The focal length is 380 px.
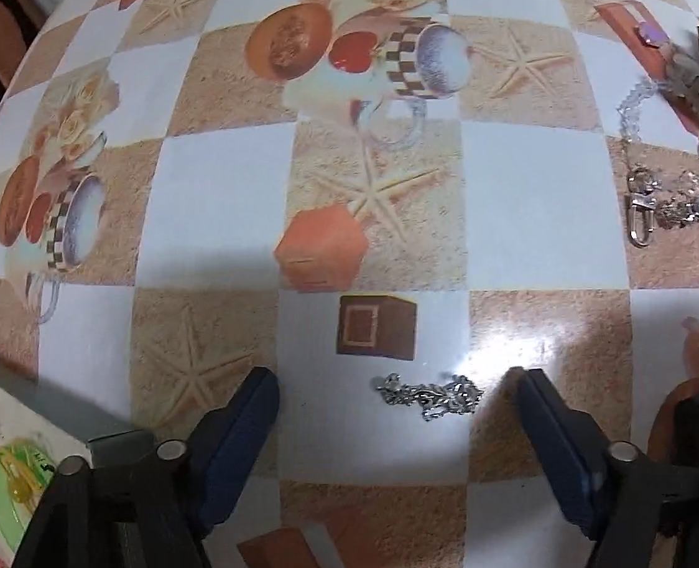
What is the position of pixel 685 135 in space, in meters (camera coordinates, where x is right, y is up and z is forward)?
(0.161, 0.072, 0.123)

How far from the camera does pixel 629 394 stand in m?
0.110

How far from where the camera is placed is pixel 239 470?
0.281ft

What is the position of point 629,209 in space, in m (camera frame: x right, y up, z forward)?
(0.110, 0.030, 0.121)

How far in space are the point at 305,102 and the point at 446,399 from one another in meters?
0.125

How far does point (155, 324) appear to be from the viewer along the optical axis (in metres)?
0.135

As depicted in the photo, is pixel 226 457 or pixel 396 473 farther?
pixel 396 473

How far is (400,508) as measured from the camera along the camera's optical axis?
11.4cm

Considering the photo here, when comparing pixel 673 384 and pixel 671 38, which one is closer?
pixel 673 384

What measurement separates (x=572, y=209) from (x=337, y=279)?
91mm

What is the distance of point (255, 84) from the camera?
0.491ft

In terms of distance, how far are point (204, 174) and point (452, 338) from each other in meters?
0.114

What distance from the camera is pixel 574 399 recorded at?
0.113 m

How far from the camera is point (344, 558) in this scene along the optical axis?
0.370 ft

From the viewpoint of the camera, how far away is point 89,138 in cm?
15.7

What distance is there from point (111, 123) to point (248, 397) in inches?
6.22

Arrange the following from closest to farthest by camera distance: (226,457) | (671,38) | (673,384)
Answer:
(226,457), (673,384), (671,38)

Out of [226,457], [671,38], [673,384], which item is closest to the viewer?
[226,457]

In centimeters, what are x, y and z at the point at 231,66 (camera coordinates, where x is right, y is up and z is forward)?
(-5.9, 10.1, 15.4)

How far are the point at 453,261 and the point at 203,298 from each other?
0.090 metres

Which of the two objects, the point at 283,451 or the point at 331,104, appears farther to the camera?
the point at 331,104

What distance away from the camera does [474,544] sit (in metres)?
0.108

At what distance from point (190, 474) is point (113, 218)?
0.124m
